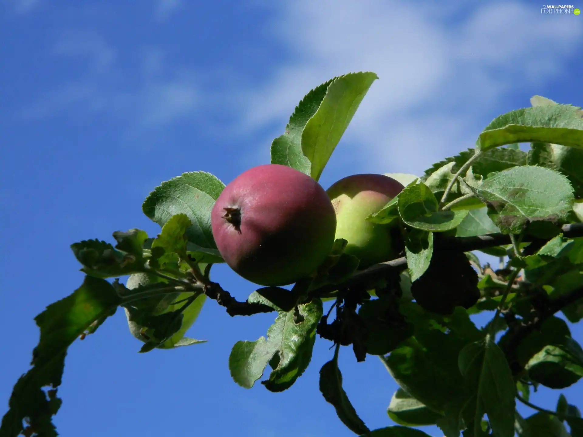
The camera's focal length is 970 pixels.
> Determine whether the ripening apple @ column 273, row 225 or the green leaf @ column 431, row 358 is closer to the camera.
The ripening apple.
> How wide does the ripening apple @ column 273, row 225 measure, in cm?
5.8 cm.
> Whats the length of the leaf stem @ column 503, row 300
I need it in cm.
3.7 cm.
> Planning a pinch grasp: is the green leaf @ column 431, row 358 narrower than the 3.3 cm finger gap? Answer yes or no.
No.
